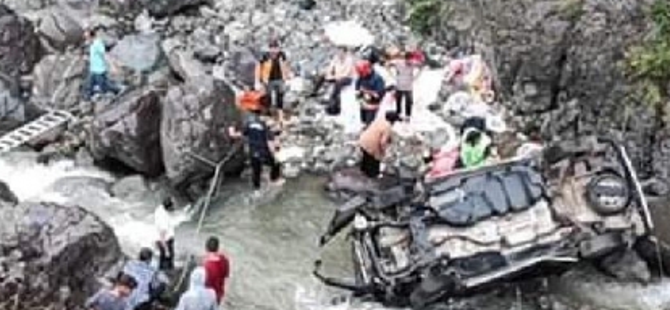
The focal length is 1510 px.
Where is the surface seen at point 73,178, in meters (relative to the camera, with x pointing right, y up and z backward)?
(-3.41, -0.31, -19.51)

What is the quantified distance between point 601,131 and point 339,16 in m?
5.18

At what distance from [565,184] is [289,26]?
7.03m

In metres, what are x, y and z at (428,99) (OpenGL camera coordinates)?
(1.29, 0.77, -20.76)

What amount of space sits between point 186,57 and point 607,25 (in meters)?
6.25

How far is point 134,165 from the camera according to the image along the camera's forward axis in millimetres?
19236

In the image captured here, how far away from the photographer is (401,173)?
1848 cm

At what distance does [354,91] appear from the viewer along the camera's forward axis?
20625 mm

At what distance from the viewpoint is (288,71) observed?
21.3 m

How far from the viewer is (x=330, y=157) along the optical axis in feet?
64.8

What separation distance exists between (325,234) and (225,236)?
1573mm

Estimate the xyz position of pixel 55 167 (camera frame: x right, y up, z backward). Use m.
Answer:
(-3.69, -0.16, -19.78)

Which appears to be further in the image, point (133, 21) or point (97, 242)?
point (133, 21)

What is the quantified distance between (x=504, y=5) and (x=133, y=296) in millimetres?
8386

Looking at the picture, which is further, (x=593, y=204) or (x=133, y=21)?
(x=133, y=21)

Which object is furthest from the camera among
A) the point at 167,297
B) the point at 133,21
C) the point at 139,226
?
the point at 133,21

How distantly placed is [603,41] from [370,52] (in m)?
3.41

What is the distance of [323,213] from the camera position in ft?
61.5

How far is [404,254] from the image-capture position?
16.0 meters

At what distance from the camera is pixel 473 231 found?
52.6ft

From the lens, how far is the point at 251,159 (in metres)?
19.0

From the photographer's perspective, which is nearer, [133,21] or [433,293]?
[433,293]

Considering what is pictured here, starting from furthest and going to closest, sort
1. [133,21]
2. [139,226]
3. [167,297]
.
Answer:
[133,21] > [139,226] > [167,297]
